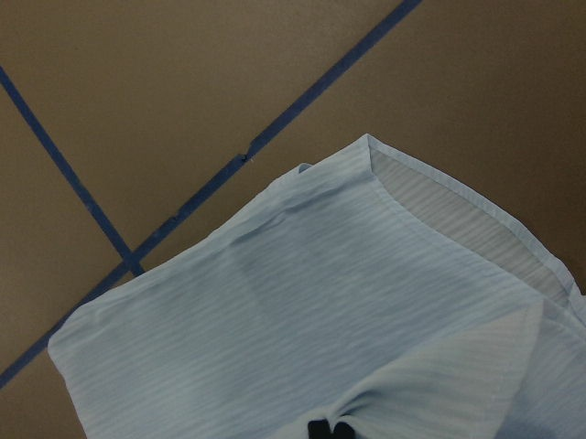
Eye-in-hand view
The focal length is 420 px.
**How far away from the viewer does the surface at <513, 238> sit? (Unit: inches)**
10.8 inches

**Estimate the distance from the camera to the surface at <329, 248>. (Unit: inches)**
11.8 inches

**Is it the surface at <170, 134> or the surface at <439, 217> that's closer to the camera?**
the surface at <439, 217>

**Given 6 inches, is the surface at <433, 165> nearer the camera than that? (Y/N)**
N

**How much distance separates the camera from the surface at <282, 84>? (Unit: inches)**
12.8 inches

**What's the as-the-crow-flies distance from the surface at <329, 248> to the surface at <480, 89>? (Unit: inches)**
6.0 inches

